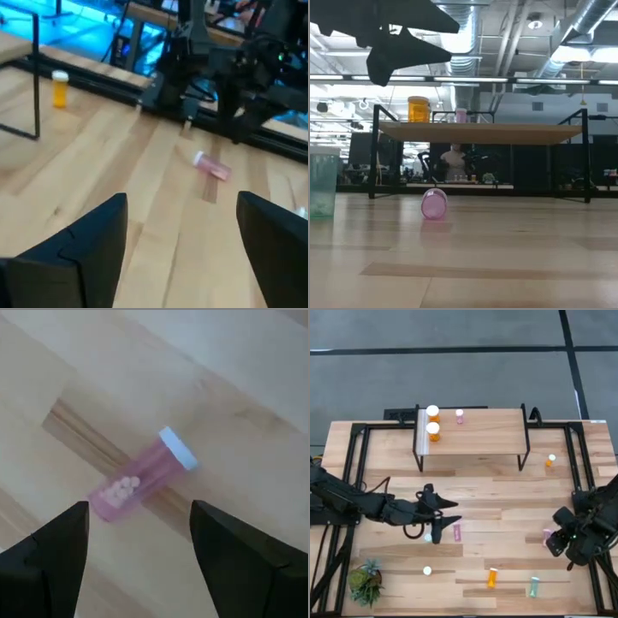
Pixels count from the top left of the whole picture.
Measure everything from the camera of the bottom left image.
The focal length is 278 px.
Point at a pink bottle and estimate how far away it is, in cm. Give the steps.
Pixel: (142, 485)
Endpoints: (95, 513), (184, 443)
Size in pixels = √((184 - 95)² + (513 - 443)²) = 113 px
True size ≈ 7.2 cm
Depth = focal length · true size / size in pixels = 278 · 7.2 / 113 = 17.7 cm
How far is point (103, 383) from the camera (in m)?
0.175
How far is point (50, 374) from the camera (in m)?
0.183
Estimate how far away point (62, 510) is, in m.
0.189
